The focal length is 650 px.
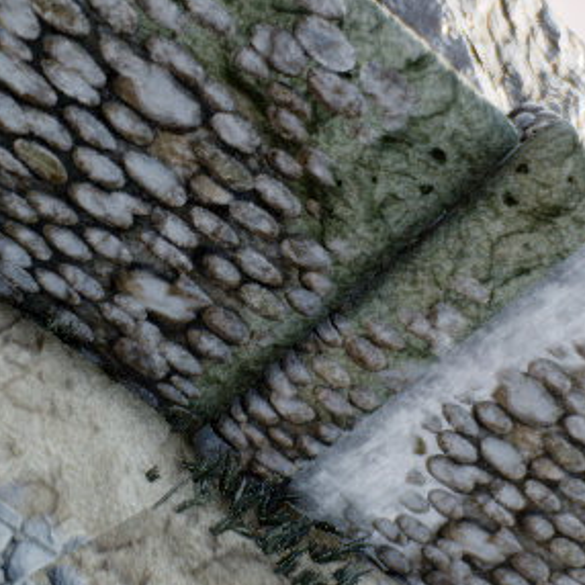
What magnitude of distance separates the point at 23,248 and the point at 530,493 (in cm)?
401

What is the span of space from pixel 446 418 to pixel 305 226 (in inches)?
69.5

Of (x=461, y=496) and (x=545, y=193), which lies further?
(x=461, y=496)

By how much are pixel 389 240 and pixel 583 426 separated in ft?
6.57

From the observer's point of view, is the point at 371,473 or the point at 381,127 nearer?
the point at 381,127

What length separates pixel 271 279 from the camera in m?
4.23

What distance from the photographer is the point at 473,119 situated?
3.71 meters

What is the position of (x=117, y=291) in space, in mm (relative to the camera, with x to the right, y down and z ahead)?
(-1169, -22, 4286)

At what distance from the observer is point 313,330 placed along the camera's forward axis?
4410mm

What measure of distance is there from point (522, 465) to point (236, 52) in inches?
139

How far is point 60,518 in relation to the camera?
3.59 metres

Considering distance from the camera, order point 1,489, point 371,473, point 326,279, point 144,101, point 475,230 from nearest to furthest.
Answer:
point 1,489 → point 144,101 → point 475,230 → point 326,279 → point 371,473

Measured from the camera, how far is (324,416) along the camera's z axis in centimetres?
459

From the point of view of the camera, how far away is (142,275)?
4.23 meters

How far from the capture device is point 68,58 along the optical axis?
3.53 meters

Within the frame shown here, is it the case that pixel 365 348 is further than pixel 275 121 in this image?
Yes

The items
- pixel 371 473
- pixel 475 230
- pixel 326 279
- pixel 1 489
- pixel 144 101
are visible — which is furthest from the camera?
pixel 371 473

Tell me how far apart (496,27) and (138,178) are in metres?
9.68

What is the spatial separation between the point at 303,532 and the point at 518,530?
1689 mm

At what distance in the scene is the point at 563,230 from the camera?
3.91 metres

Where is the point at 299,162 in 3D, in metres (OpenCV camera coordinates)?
(0.04, -0.78, 3.84)

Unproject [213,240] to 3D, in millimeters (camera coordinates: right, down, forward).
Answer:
(-506, -345, 4096)

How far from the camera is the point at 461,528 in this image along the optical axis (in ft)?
17.4
